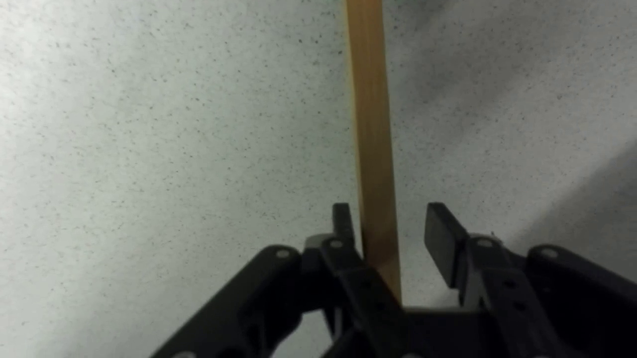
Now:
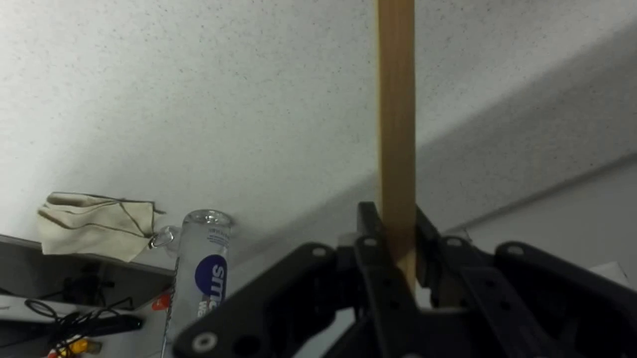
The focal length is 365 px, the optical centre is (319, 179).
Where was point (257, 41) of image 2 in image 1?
[287, 176]
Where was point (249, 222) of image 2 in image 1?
out of view
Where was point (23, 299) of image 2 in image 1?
out of view
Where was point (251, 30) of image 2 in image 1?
[280, 165]
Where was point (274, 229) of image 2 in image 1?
out of view
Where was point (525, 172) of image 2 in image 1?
hidden
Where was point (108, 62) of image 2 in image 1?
[124, 218]
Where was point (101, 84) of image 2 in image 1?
[114, 243]
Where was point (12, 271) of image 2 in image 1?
out of view
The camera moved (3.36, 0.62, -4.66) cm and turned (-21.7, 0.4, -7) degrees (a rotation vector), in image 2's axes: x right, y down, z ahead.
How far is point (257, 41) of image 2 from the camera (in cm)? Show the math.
Match in image 1: (287, 176)
Lens distortion: small
Without the rotation = (287, 176) rotated by (21.7, -0.4, 7) degrees = (291, 26)
Shift in x = 291 - 257 = 34 px
Pixels from centre = 291 - 319 = -28 px
Depth = (focal length · move right - pixels from centre · move ahead) / shift = (365 · 3.36 - (-28) · (-4.66)) / 34 = (1226.4 - 130.48) / 34 = 1095.92 / 34 = 32.2 cm
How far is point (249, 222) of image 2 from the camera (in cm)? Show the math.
Match in image 1: out of view, so can't triangulate
Depth by eye ≈ 59.0 cm
